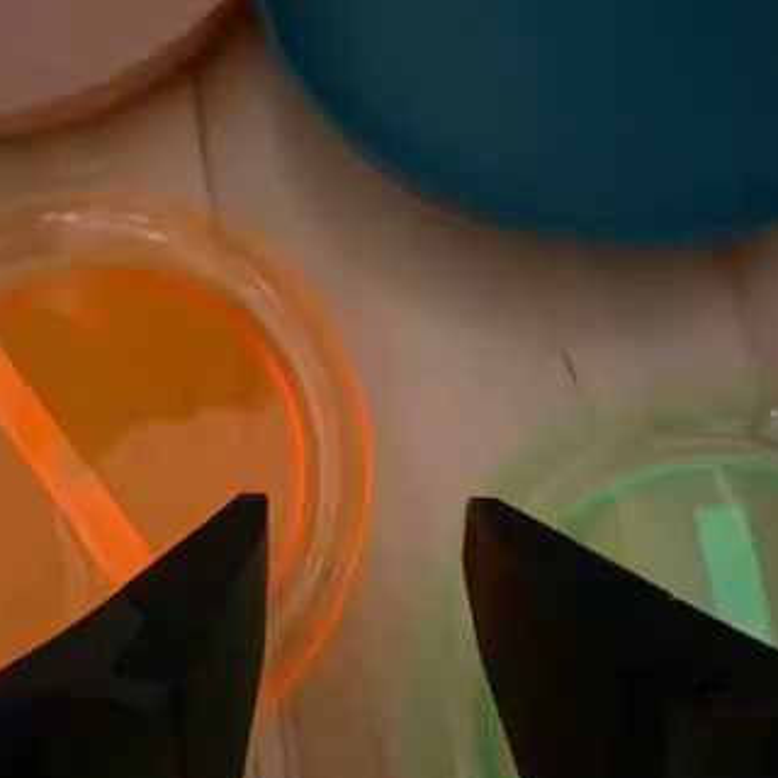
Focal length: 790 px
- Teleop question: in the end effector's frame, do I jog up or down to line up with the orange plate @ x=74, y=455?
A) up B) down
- B
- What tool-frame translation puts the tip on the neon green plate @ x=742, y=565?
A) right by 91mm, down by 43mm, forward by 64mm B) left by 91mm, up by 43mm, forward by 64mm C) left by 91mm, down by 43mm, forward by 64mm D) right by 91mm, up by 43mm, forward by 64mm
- A
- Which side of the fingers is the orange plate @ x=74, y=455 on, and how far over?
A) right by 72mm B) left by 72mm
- B
